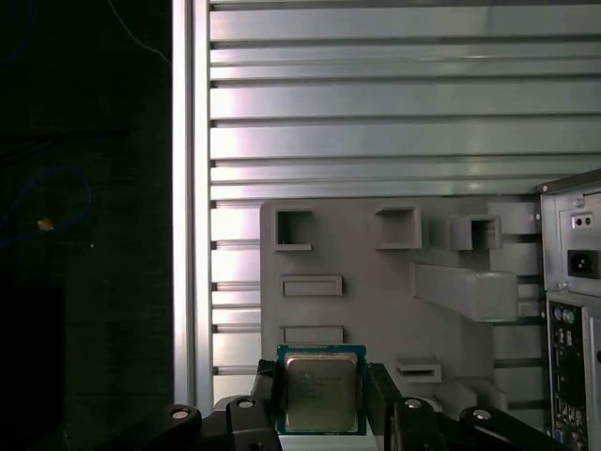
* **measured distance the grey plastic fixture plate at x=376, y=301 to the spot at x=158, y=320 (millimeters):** 1030
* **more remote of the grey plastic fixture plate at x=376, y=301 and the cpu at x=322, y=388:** grey plastic fixture plate
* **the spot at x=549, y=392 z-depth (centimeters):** 34.4
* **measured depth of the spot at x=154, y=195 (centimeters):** 122.4
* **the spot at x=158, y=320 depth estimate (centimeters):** 120.0
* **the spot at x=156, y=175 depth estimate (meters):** 1.227
